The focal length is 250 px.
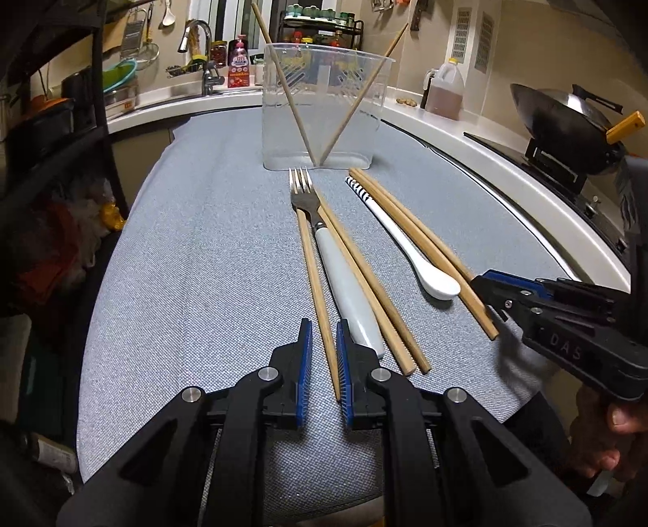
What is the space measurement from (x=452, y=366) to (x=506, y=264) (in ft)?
0.459

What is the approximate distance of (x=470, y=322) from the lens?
143mm

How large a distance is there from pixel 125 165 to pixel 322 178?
73.8cm

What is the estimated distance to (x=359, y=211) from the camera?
226 millimetres

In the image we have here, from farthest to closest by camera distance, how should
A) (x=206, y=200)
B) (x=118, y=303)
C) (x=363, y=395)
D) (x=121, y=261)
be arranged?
1. (x=206, y=200)
2. (x=121, y=261)
3. (x=118, y=303)
4. (x=363, y=395)

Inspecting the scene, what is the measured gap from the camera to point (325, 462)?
8.1 centimetres

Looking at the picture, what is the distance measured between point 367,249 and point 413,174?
19.6 cm

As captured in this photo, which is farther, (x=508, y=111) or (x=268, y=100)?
(x=508, y=111)

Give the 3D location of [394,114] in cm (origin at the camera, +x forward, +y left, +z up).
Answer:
(50.9, -17.0, 36.2)

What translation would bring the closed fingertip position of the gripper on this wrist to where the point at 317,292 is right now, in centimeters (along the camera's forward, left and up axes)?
(1.8, 0.4, 1.8)

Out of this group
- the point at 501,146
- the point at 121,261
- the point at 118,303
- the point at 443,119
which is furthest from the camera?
the point at 443,119

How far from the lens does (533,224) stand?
0.259m

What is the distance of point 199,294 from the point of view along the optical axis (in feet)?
0.452

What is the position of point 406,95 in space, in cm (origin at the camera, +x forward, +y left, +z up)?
(78.6, -32.3, 66.5)

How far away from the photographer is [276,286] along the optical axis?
0.151m

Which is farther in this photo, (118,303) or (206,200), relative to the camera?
(206,200)

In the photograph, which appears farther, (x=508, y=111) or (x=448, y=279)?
(x=508, y=111)

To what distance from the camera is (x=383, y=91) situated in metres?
0.244

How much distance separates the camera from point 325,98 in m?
0.239

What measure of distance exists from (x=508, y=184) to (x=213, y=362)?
1.338ft

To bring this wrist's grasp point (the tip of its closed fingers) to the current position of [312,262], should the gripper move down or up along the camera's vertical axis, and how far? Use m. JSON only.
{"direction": "up", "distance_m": 0.035}

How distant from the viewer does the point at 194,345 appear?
0.114m

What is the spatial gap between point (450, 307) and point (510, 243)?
15.3 cm

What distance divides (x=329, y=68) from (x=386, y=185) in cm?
15.4

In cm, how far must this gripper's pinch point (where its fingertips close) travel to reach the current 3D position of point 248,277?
6.0

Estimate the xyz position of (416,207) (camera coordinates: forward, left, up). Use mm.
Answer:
(247, -97, 60)

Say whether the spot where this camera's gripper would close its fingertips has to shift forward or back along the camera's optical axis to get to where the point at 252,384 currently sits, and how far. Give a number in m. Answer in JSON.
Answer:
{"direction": "back", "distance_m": 0.060}
